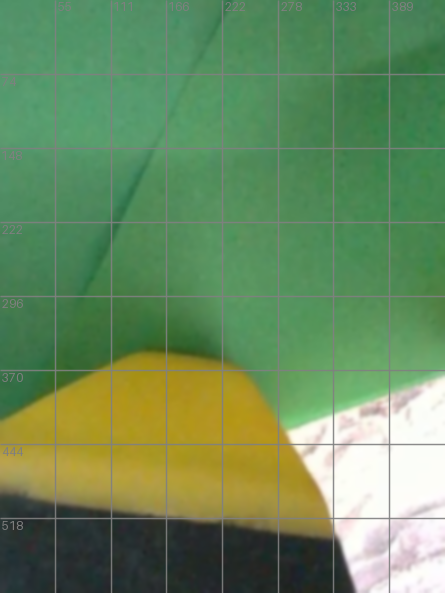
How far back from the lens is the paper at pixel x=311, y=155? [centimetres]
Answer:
~8.4 cm
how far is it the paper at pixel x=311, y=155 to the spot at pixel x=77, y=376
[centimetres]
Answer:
~4.4 cm
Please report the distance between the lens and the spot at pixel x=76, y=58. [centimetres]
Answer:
~7.7 cm
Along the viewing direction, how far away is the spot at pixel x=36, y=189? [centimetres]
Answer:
~8.2 cm
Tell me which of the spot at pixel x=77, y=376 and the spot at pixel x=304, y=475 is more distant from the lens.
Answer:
the spot at pixel x=77, y=376
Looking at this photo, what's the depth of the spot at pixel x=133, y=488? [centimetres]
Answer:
~5.7 cm
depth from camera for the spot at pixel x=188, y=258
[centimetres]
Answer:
~8.7 cm
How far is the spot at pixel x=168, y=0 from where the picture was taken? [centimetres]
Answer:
~7.6 cm
